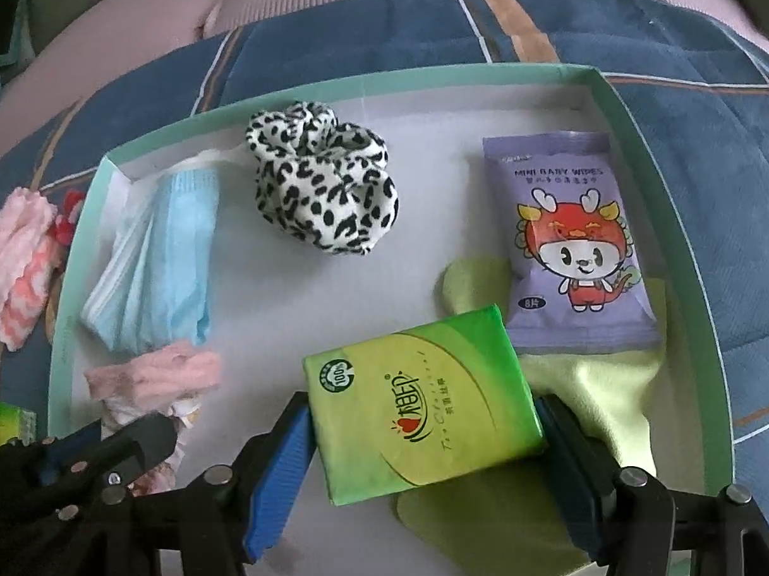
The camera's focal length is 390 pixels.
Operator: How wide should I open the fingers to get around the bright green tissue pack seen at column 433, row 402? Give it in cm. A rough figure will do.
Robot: 6
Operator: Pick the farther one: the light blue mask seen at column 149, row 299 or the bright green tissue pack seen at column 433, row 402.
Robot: light blue mask
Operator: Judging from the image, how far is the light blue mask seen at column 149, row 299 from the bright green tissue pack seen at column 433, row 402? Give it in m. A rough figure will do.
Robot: 0.13
